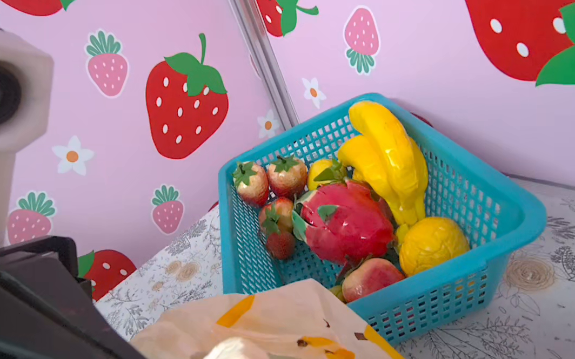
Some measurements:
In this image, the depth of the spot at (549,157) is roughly 454 millimetres.
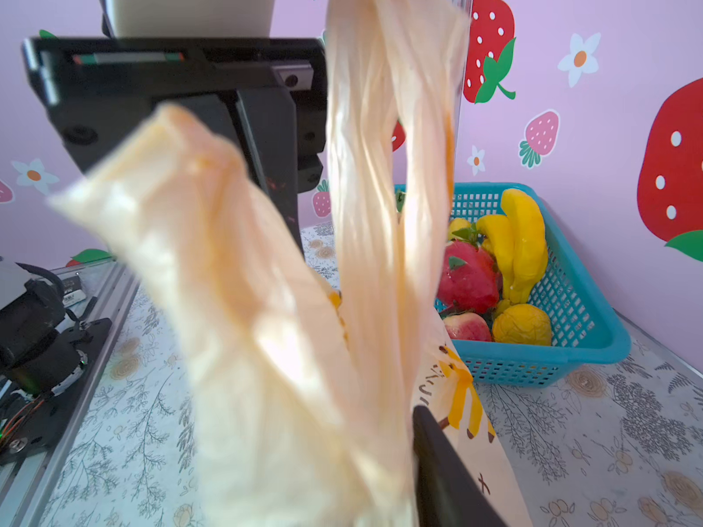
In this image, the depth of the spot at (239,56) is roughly 111 millimetres.
